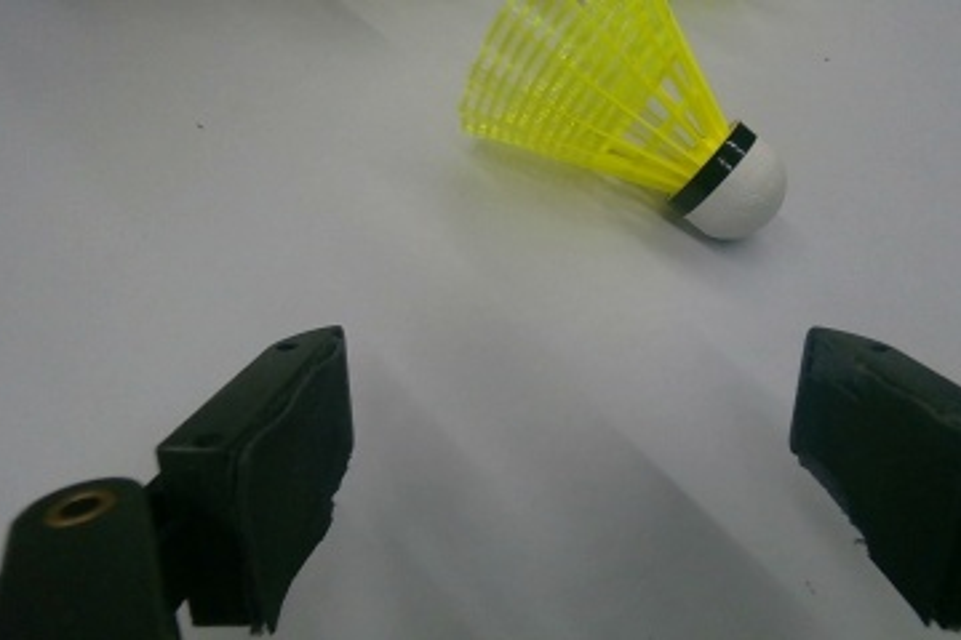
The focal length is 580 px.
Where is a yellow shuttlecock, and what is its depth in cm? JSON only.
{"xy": [588, 92], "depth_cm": 13.4}
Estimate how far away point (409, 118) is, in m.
0.17
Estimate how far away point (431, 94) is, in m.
0.18
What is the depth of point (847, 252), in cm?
16.2
